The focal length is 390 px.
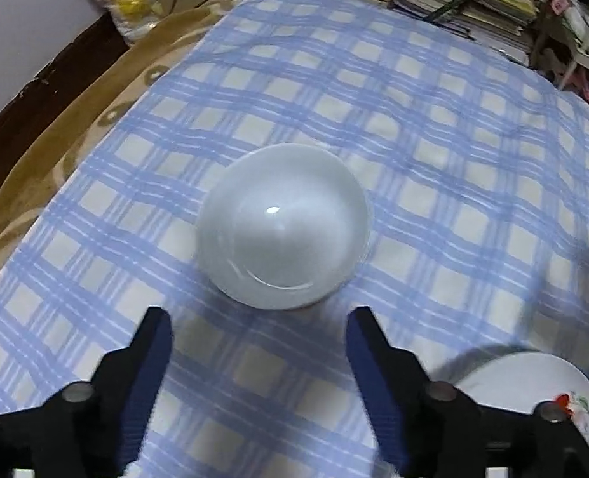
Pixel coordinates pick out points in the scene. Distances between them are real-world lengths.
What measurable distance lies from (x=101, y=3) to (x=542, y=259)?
45.06 inches

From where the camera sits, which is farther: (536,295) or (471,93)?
(471,93)

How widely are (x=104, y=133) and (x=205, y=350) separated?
242mm

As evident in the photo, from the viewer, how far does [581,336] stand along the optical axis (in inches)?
10.26

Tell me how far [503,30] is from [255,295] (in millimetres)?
1076

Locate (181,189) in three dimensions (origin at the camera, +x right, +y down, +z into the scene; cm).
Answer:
(-9.2, -4.0, 30.8)

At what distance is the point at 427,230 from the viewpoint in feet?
0.964

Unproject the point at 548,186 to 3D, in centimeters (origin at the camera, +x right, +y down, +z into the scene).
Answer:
(24.1, -4.5, 31.3)

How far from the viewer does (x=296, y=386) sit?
24.7 cm

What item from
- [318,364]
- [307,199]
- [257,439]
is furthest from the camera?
[307,199]

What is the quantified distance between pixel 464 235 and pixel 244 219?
172 millimetres

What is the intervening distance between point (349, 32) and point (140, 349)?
425 millimetres

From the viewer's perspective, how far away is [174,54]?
410 millimetres

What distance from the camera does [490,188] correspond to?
0.314 meters

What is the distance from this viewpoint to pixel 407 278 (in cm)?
27.8

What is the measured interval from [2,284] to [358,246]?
0.294 m

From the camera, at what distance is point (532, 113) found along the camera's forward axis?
363mm

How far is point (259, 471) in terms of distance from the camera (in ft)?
0.726

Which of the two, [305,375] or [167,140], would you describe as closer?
[305,375]

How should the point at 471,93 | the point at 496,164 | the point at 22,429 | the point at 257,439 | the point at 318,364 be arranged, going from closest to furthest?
the point at 22,429
the point at 257,439
the point at 318,364
the point at 496,164
the point at 471,93

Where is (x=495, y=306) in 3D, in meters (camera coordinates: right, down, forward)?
(0.155, 0.053, 0.269)

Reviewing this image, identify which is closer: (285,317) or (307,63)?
(285,317)

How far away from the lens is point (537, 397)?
0.231m
